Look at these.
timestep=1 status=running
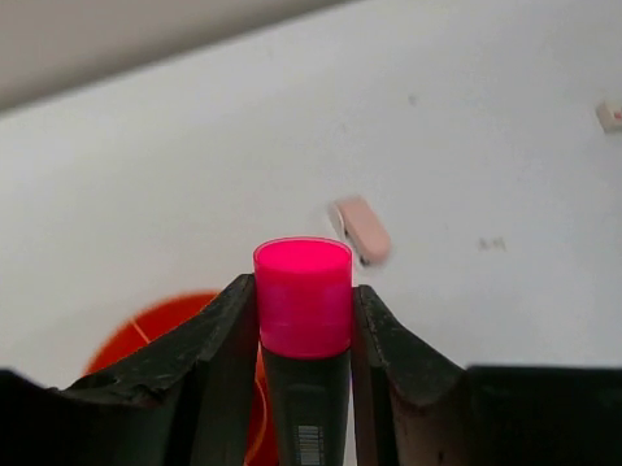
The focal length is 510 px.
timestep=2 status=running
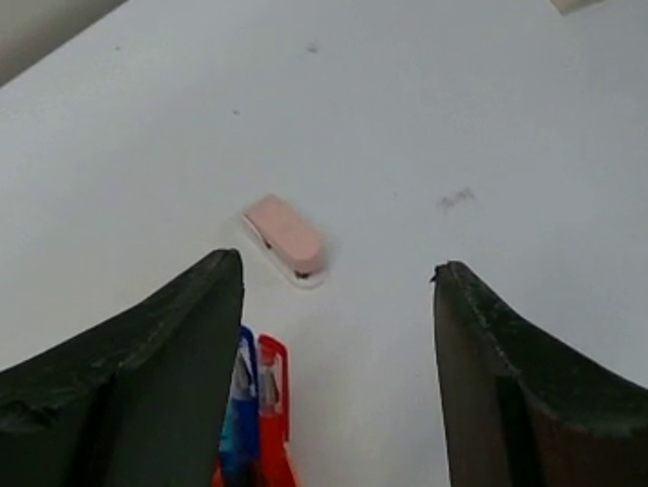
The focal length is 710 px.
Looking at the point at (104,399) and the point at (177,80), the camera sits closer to the point at (104,399).
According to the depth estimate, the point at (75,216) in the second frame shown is 19.3 inches from the camera.
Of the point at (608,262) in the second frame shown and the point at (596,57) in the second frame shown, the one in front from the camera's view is the point at (608,262) in the second frame shown.
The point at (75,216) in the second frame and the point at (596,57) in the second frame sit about 16.0 inches from each other.
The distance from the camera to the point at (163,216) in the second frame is 19.2 inches.
